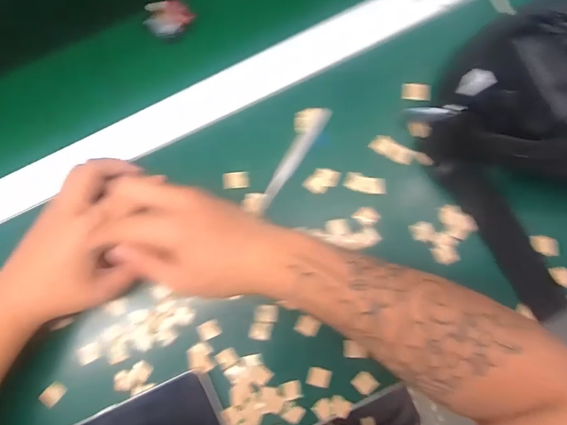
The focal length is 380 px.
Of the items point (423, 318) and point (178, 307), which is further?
point (178, 307)

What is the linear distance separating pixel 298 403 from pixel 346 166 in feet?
0.81

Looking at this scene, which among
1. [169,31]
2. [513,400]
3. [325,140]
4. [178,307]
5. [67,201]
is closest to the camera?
[513,400]

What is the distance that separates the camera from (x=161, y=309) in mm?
339

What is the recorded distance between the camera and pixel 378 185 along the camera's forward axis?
1.205 ft

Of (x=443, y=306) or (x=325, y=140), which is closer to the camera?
(x=443, y=306)

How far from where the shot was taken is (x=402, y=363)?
28.4cm

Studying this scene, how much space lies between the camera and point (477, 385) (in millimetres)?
268

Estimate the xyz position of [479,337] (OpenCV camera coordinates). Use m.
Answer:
(0.136, 0.089, 0.270)

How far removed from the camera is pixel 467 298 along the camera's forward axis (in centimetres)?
29.1

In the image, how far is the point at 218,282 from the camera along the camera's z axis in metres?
0.27

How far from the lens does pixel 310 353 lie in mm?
342

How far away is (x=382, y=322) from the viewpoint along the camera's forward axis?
27.7cm

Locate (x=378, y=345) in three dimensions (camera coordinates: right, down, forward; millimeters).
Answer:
(71, 101, 283)

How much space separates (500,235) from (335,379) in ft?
0.66

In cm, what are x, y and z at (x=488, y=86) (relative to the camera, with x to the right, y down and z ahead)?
(16.6, -10.2, 32.7)

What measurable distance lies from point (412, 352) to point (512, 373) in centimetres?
6.6

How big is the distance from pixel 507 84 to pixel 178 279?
0.965 ft

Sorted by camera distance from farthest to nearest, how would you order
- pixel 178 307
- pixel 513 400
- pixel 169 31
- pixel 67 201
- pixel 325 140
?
pixel 325 140 > pixel 169 31 > pixel 178 307 > pixel 67 201 > pixel 513 400

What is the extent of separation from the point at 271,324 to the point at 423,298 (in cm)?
13.5

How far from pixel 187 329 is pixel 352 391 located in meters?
0.16

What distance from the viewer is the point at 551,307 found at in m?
0.35

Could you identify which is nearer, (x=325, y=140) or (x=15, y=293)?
(x=15, y=293)
